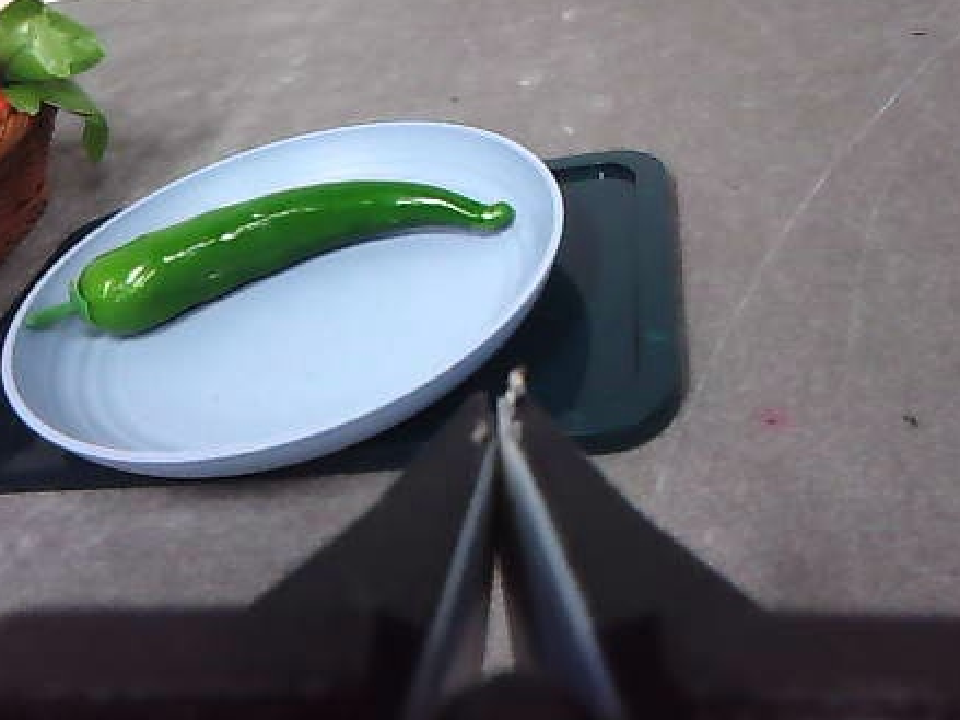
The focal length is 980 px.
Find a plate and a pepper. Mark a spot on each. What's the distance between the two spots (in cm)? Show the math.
Plate: at (337, 346), depth ≈ 34.0 cm
Pepper: at (182, 265), depth ≈ 36.1 cm
Gap in the image plane ≈ 6.6 cm
Depth gap = 36.1 − 34.0 = 2.1 cm
Straight-line distance = √(gap in the image plane² + depth gap²) = √(6.6² + 2.1²) = 6.9 cm
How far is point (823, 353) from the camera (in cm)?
29.9
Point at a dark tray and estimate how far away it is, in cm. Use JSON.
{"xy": [600, 346], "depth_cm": 31.7}
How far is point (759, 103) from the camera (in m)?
0.430
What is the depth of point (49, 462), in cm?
32.4
